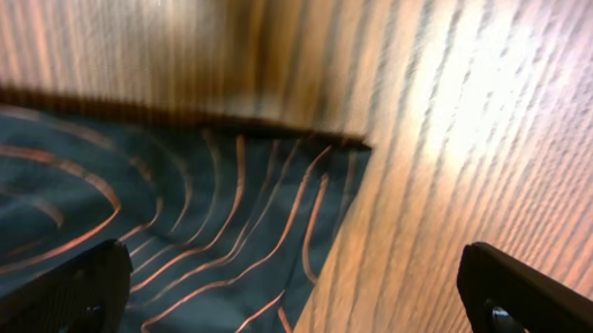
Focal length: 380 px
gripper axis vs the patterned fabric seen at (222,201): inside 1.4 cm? No.
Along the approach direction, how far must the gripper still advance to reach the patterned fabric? Something like 4.7 cm.
